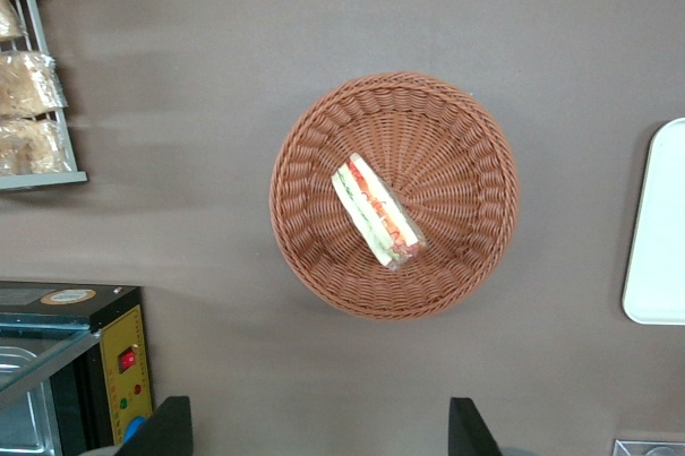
How far across, left or right, is the basket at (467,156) from the jaws? Use a full sentence.
Measured sideways from the fingers, the position of the basket is 15.1cm right.
Is the sandwich less than 20cm from where the fingers end?
no
I want to know how far the basket is from the camera. Tell me briefly.
Looking through the camera, the basket is about 54.0cm away.
Q: Based on the wrist camera image, which vertical direction must the end effector shift to point directly at the basket? Use a full sentence.
The gripper, to aim squarely at the basket, must move in the image up.
